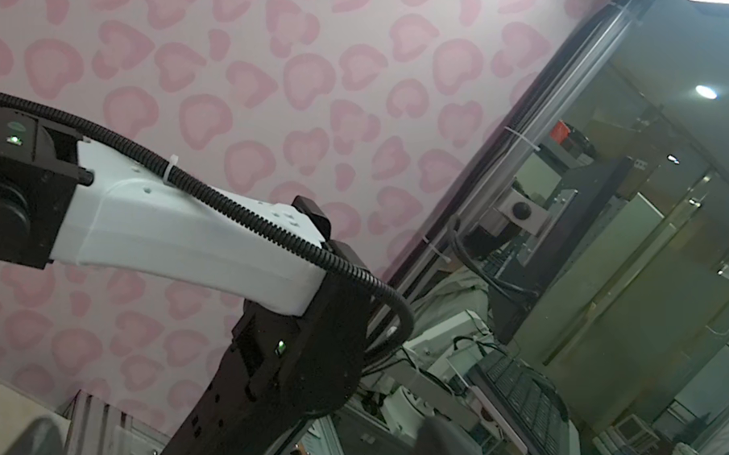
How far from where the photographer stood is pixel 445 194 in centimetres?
82.9

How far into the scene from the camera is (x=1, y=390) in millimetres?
640

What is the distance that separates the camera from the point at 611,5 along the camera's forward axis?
2.550ft

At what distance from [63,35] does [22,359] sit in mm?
433

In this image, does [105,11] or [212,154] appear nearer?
[105,11]

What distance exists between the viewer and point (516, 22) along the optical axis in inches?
30.17

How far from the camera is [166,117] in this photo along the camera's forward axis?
0.659 meters

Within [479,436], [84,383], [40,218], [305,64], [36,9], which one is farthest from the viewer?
[479,436]

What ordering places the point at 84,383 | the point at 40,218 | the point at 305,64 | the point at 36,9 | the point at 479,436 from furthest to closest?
1. the point at 479,436
2. the point at 84,383
3. the point at 305,64
4. the point at 36,9
5. the point at 40,218

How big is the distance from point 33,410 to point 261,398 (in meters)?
0.447

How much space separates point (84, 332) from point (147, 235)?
0.526 metres

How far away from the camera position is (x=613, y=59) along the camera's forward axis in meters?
0.795

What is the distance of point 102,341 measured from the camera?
742 millimetres

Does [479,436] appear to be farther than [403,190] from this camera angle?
Yes

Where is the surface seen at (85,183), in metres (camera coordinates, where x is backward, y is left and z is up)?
(-0.264, 0.148, 0.020)

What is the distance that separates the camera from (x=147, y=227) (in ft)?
0.971

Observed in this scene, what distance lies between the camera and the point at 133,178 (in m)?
0.295

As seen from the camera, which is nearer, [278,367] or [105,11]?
[278,367]

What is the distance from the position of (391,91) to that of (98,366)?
0.556 m

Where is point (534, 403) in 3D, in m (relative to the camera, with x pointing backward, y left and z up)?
(-0.882, -0.221, -0.222)

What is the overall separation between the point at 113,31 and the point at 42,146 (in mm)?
402

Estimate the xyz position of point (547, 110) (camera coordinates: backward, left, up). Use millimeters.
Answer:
(-792, -235, 152)

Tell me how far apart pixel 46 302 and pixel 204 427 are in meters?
0.406
